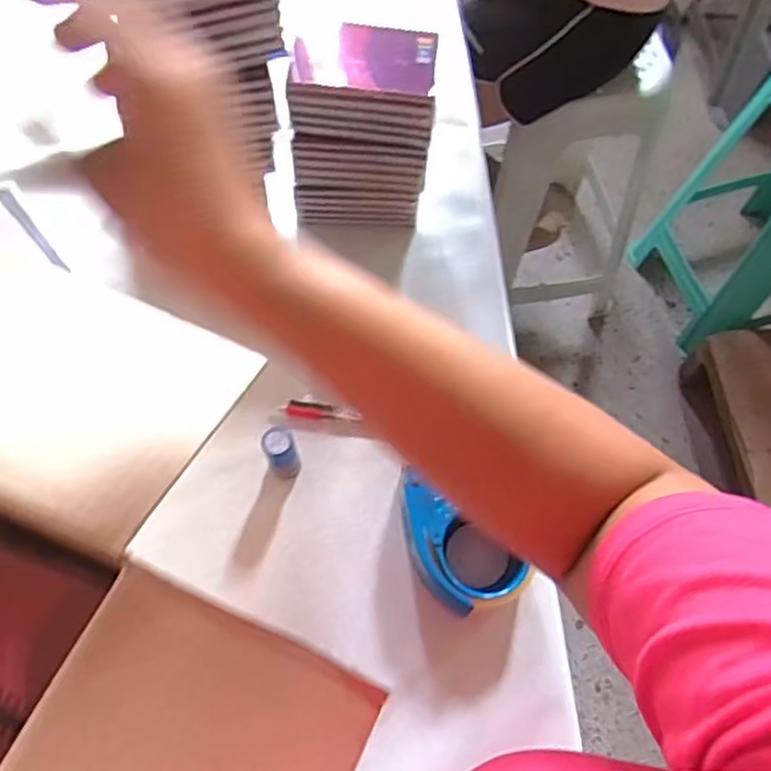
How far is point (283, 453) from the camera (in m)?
0.599
